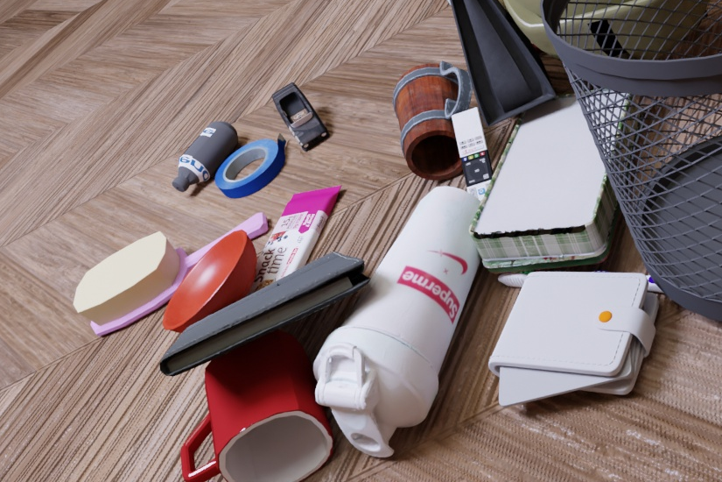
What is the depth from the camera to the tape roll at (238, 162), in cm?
101.6
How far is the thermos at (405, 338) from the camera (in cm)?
65.4
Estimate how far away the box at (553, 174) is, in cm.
71.5
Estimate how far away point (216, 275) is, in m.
0.800
